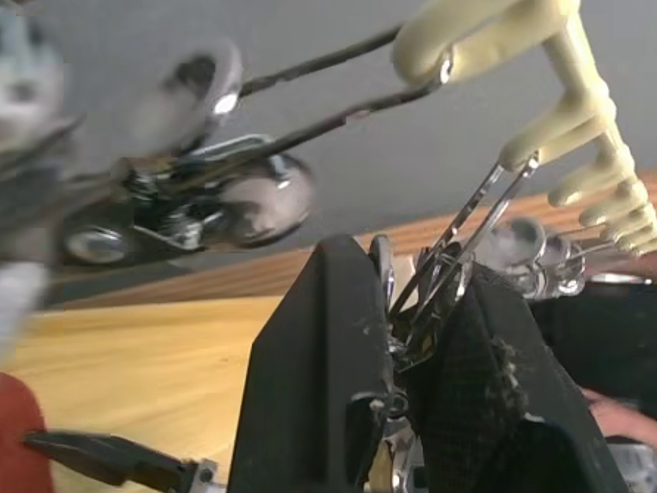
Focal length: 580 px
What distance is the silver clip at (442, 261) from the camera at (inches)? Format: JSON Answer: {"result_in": 3.3}
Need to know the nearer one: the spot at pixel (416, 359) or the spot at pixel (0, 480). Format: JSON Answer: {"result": "spot at pixel (416, 359)"}
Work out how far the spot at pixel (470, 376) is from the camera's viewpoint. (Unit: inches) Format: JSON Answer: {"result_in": 2.8}
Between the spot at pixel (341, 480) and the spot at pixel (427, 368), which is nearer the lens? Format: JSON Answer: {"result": "spot at pixel (341, 480)"}
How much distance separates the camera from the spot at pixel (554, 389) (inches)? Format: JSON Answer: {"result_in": 2.5}
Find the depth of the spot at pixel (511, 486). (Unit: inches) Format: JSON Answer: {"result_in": 2.6}
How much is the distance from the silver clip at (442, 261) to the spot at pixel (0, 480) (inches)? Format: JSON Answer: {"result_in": 10.7}
